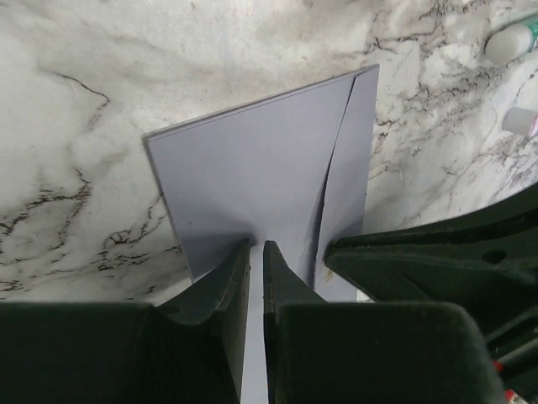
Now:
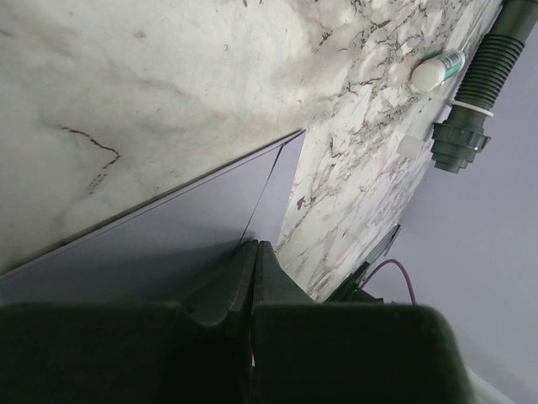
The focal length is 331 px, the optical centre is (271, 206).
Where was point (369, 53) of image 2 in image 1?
[399, 4]
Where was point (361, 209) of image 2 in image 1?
[457, 198]
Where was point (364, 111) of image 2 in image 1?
[416, 72]
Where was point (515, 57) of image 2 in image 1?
out of view
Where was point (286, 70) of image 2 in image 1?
[274, 25]
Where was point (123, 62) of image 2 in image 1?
[95, 22]
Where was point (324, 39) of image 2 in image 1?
out of view
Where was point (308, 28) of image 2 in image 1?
out of view
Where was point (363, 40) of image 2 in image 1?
out of view
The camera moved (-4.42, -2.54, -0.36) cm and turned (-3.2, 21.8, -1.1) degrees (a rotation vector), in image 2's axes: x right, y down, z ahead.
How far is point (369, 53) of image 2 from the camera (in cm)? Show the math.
Match in image 1: (399, 4)
Lens distortion: small
With the camera's turn undone = (399, 4) rotated by (3.2, -21.8, 1.1) degrees = (273, -5)
Shift in x = 273 - 369 = -96 px
Pixels from centre = 273 - 271 = 2 px
Depth = (focal length * move right - pixels from centre * move ahead) / shift = (331 * (-4.42) - 2 * (-0.36)) / (-96) = (-1463.02 - (-0.72)) / (-96) = -1462.3 / (-96) = 15.2 cm
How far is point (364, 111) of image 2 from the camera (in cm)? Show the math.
Match in image 1: (416, 72)
Lens distortion: small
With the camera's turn undone = (416, 72) rotated by (3.2, -21.8, 1.1) degrees = (286, 64)
Shift in x = 286 - 364 = -78 px
Pixels from centre = 286 - 271 = 15 px
Depth = (focal length * move right - pixels from centre * move ahead) / shift = (331 * (-4.42) - 15 * (-0.36)) / (-78) = (-1463.02 - (-5.4)) / (-78) = -1457.62 / (-78) = 18.7 cm
